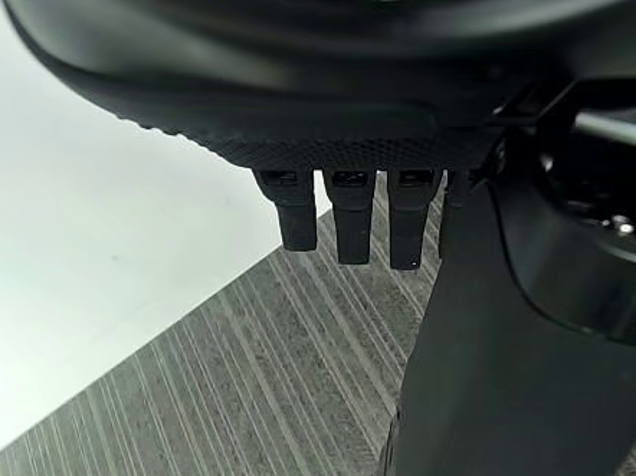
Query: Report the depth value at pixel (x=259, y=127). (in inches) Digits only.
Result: 2.7
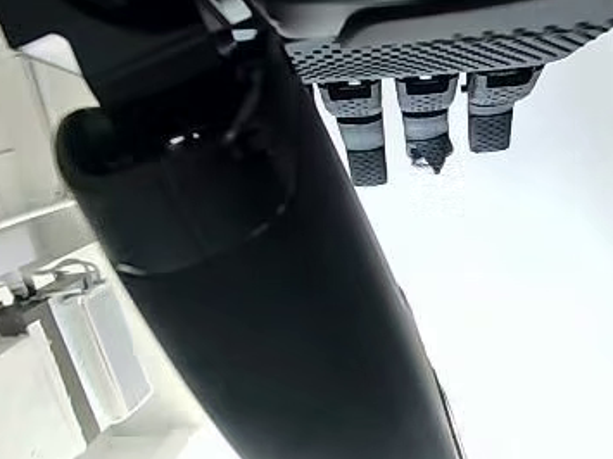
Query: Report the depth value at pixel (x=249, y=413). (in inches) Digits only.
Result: 3.1
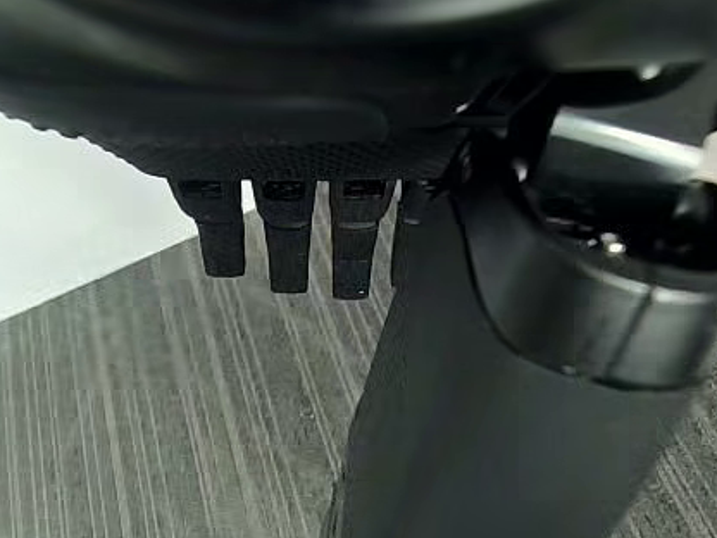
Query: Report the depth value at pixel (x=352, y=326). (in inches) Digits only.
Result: 24.8
